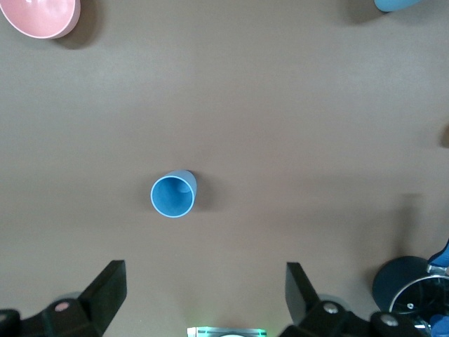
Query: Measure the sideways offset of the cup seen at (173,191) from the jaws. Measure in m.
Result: 0.096 left
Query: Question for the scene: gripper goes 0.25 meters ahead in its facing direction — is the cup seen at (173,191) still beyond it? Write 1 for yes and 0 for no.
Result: 1
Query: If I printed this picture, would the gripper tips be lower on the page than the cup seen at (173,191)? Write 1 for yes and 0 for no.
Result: 1
